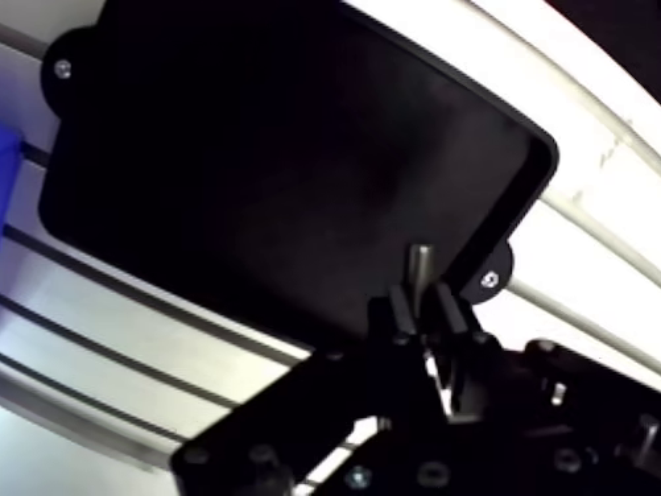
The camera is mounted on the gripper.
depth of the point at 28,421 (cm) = 28.3
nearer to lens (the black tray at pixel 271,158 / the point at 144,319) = black tray at pixel 271,158
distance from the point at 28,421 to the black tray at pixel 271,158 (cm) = 24.6
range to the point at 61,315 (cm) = 26.0
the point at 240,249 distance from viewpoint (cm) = 23.2
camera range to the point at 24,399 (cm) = 28.7
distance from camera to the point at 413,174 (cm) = 21.8
